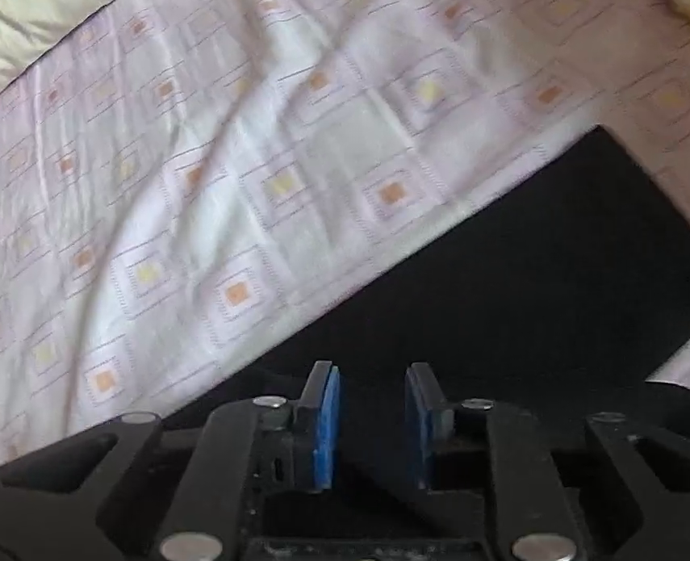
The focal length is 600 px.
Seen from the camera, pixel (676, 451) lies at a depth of 0.076 m.
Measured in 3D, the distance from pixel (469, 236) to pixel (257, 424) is 0.178 m.
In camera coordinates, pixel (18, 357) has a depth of 0.330 m.
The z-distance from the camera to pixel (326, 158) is 0.298 m.
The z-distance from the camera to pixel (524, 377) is 0.225 m.
